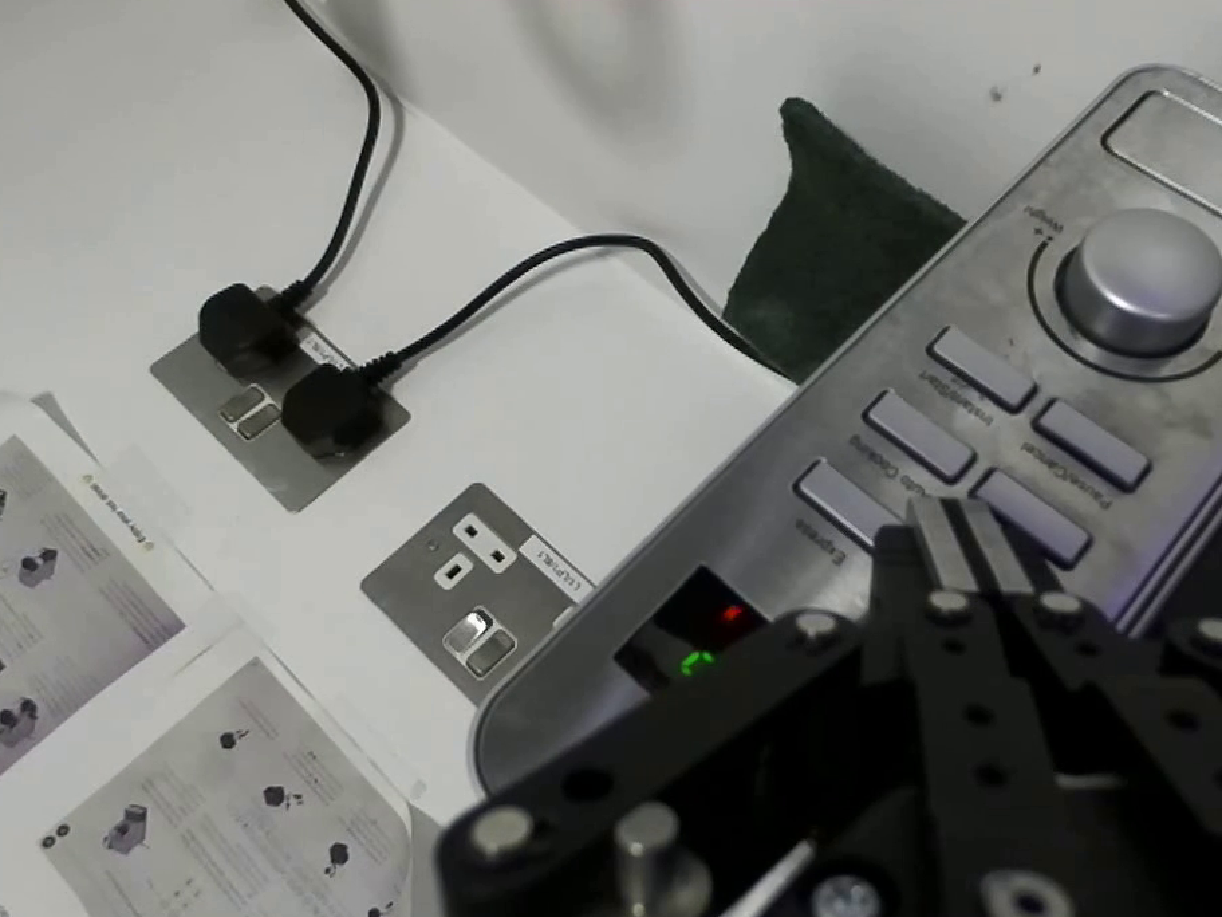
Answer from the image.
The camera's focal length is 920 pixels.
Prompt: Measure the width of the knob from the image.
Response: 3.0 cm

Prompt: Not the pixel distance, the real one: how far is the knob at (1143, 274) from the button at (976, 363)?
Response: 3.9 cm

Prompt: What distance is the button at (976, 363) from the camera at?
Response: 19.3 cm

